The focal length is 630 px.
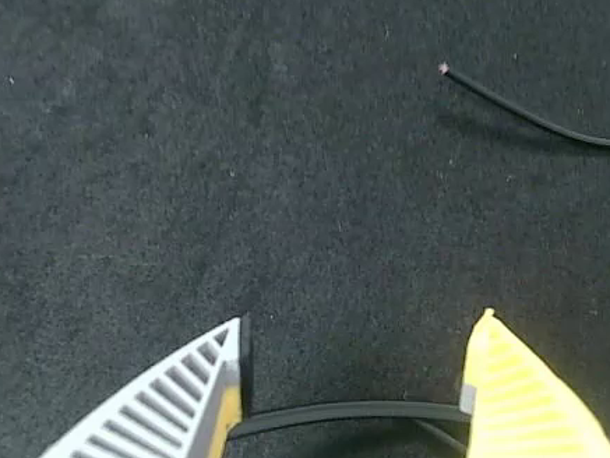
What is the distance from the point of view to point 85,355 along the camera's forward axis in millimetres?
183

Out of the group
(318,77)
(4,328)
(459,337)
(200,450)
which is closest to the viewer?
(200,450)

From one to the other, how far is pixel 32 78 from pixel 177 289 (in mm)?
85

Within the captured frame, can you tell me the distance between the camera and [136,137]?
206mm

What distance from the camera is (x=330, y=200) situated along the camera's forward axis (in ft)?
0.688

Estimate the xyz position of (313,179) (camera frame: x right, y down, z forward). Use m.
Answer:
(0.003, -0.016, 0.211)

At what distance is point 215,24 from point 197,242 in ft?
0.263

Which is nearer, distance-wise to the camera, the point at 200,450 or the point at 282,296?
the point at 200,450

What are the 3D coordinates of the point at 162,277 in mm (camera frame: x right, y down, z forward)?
(-44, 15, 193)

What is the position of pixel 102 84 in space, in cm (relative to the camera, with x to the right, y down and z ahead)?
(-6.7, -4.8, 20.9)

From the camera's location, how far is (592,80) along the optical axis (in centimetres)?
24.2

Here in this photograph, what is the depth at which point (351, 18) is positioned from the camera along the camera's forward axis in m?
0.233

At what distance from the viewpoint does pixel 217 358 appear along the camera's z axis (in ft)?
0.364

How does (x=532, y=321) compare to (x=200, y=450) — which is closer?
(x=200, y=450)

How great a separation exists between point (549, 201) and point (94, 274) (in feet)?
0.504

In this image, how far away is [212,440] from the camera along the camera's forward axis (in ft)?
0.331

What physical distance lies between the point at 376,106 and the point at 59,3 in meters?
0.114

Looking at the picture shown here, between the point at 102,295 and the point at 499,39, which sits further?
the point at 499,39

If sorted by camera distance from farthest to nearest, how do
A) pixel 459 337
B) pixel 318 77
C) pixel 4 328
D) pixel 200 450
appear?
pixel 318 77 > pixel 459 337 > pixel 4 328 > pixel 200 450

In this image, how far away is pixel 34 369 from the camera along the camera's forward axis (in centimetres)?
17.9

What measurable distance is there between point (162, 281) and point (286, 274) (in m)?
0.039

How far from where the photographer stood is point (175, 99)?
8.34 inches

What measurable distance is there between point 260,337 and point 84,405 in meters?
0.054
